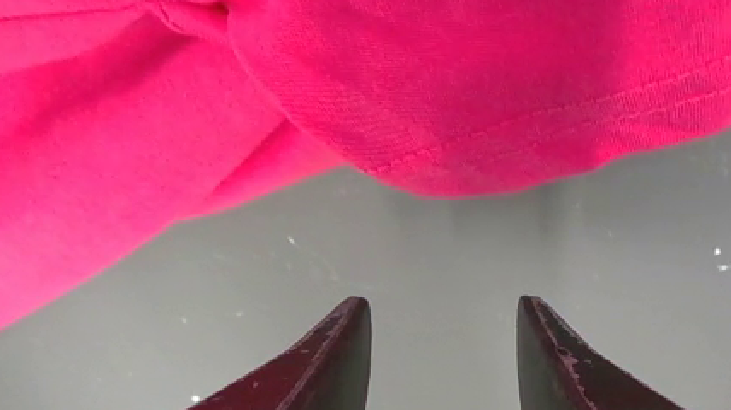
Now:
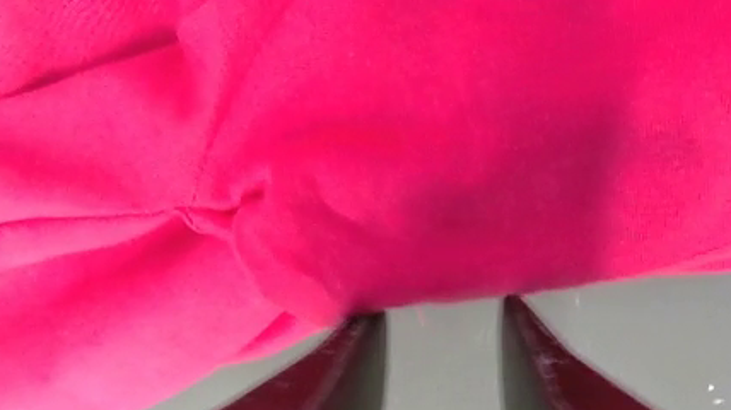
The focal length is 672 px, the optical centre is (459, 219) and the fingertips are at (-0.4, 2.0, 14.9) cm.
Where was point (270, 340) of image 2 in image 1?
[252, 175]
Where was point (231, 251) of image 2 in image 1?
[217, 53]
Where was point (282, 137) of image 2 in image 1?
out of view
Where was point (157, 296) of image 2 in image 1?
[129, 114]
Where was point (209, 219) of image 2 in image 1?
[188, 14]
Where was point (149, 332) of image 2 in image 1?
[116, 161]
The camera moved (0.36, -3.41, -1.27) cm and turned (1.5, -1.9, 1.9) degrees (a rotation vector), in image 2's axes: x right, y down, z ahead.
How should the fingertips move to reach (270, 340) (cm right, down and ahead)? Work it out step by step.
In image 1: (252, 175)
Lens distortion: small
With the camera's turn undone = (252, 175) rotated by (-1.5, 1.9, -1.9) degrees = (275, 199)
Shift in y = 199 - 340 = -141 px
Pixels from centre = 199 - 219 = -20 px
Depth = (focal length · move down - pixels from centre · move ahead) / shift = (672 · (-3.41) - (-20) · (-1.27)) / (-141) = (-2291.52 - 25.4) / (-141) = -2316.92 / (-141) = 16.4 cm
Right of the camera = (x - centre x) · depth / focal length = (270 - 459) · 16.4 / 672 = -4.6 cm
Down from the camera = (y - centre y) · depth / focal length = (340 - 219) · 16.4 / 672 = 3.0 cm
Offset = (right, down, depth) - fingertips = (-4.6, 3.0, 16.4) - (-0.4, 2.0, 14.9) = (-4.2, 1.0, 1.5) cm
Between the fingers? no
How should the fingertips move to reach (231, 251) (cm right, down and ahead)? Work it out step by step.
In image 1: (217, 53)
Lens distortion: small
With the camera's turn undone = (217, 53) rotated by (-1.5, 1.9, -1.9) degrees = (238, 81)
Shift in y = 81 - 251 = -170 px
Pixels from centre = 81 - 219 = -138 px
Depth = (focal length · move down - pixels from centre · move ahead) / shift = (672 · (-3.41) - (-138) · (-1.27)) / (-170) = (-2291.52 - 175.26) / (-170) = -2466.78 / (-170) = 14.5 cm
Right of the camera = (x - centre x) · depth / focal length = (231 - 459) · 14.5 / 672 = -4.9 cm
Down from the camera = (y - centre y) · depth / focal length = (251 - 219) · 14.5 / 672 = 0.7 cm
Offset = (right, down, depth) - fingertips = (-4.9, 0.7, 14.5) - (-0.4, 2.0, 14.9) = (-4.5, -1.3, -0.4) cm
Between the fingers? maybe
